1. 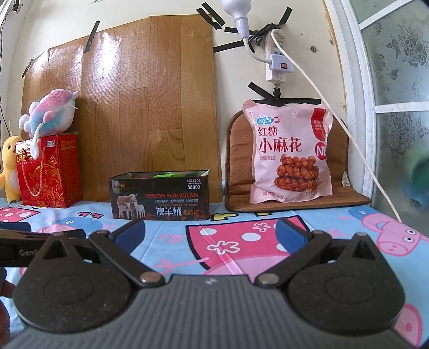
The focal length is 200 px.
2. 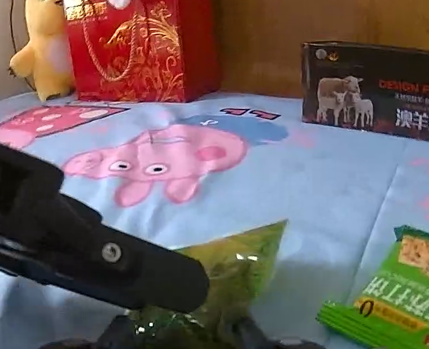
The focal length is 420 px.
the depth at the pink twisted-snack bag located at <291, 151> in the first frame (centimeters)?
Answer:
40.5 centimeters
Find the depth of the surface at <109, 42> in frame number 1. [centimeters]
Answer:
46.2 centimeters
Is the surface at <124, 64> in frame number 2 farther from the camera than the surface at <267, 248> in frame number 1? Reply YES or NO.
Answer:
YES
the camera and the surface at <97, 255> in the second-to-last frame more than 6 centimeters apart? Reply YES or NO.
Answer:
YES
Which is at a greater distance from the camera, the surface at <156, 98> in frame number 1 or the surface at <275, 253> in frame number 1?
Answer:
The surface at <156, 98> in frame number 1
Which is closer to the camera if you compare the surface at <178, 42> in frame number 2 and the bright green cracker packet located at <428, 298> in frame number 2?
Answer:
The bright green cracker packet located at <428, 298> in frame number 2
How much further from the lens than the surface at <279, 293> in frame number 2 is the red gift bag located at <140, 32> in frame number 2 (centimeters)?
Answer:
37.8 centimeters
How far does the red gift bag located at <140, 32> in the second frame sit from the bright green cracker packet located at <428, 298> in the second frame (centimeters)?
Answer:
51.5 centimeters
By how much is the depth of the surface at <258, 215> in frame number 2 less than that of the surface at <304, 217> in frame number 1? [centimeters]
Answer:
8.5 centimeters
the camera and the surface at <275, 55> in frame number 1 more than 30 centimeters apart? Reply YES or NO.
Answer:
YES
